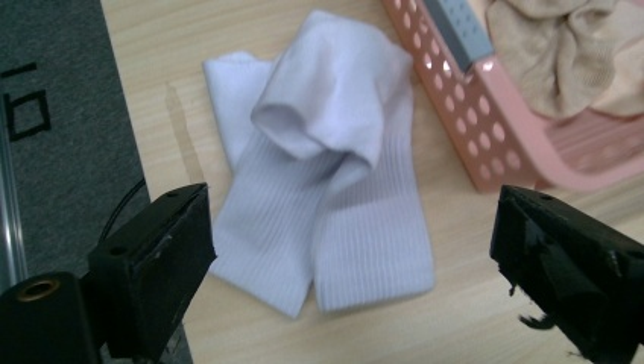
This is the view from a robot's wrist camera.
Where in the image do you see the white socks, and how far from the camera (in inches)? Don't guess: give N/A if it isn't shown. [327, 188], 8.3 in
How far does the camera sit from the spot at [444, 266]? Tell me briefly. Estimated at 8.0 in.
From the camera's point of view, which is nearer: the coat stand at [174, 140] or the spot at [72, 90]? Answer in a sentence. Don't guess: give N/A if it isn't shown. N/A
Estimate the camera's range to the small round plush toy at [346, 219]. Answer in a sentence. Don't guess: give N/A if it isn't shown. N/A
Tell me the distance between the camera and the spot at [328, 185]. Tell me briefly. About 8.2 in from the camera.
